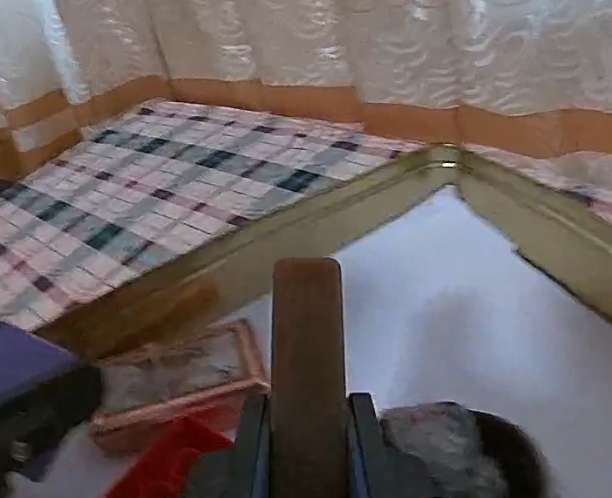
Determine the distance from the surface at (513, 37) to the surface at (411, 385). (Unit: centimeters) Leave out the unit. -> 21.3
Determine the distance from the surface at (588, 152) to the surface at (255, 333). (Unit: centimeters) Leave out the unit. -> 24.2
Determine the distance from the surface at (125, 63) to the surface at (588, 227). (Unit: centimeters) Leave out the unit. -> 48.1
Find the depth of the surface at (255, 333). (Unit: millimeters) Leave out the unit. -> 234
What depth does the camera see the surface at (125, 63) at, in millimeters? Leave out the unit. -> 524
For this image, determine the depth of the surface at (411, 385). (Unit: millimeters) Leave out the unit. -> 204
